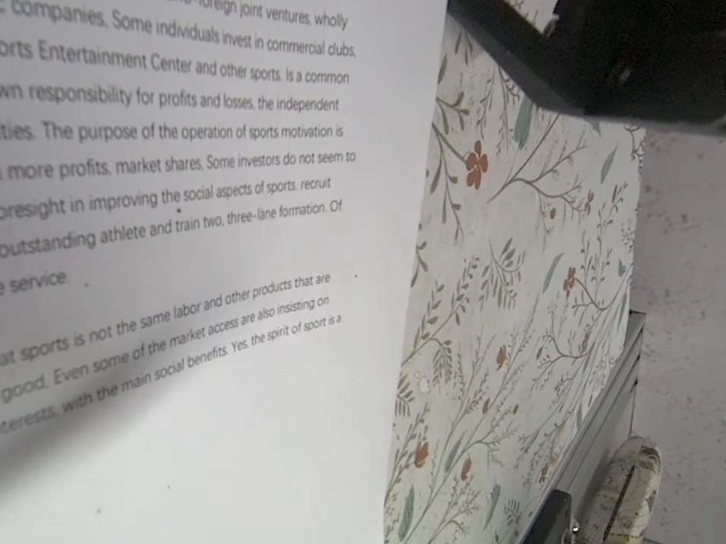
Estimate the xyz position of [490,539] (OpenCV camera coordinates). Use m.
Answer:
(0.073, 0.154, 0.339)

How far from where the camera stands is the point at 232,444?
5.37 inches

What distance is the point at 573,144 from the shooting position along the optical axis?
342mm

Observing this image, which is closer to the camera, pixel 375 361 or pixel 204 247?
pixel 204 247

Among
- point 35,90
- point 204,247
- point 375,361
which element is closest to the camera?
point 35,90

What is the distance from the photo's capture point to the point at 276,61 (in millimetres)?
133

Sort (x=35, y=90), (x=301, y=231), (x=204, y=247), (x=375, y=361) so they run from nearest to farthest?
(x=35, y=90), (x=204, y=247), (x=301, y=231), (x=375, y=361)

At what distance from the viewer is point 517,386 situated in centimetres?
33.3

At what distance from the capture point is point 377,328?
19.1cm

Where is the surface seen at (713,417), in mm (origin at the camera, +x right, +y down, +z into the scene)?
(316, 137, 617)

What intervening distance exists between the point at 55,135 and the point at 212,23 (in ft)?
0.152

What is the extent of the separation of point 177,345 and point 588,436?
451 mm

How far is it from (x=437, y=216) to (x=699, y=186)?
38.9 centimetres

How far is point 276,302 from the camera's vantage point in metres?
0.144

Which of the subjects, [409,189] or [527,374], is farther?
[527,374]

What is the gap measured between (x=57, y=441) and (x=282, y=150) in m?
0.089

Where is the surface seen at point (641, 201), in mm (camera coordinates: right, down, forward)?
(224, -53, 554)

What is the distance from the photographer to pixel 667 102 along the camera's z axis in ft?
0.557

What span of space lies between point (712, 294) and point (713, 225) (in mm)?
61

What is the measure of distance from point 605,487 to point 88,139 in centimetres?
53.5

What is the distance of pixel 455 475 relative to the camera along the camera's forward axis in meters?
0.278

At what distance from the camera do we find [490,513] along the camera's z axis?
33.1 centimetres
